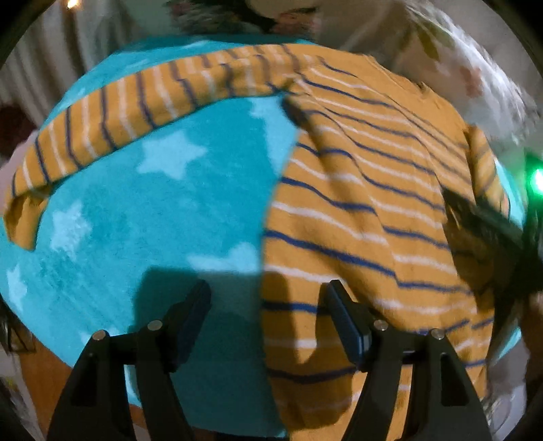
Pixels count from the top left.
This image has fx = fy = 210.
> For pixel [312, 61] and the blanket at [136, 217], whose distance to the camera is larger?
Pixel [312, 61].
> What distance separates the blanket at [136, 217] from pixel [156, 211]?
Approximately 1.7 cm.
> What's the range from the camera to pixel [156, 211]?
Approximately 13.0 cm.
> What is the distance between the camera and pixel [374, 82]?
Approximately 21.8 cm.
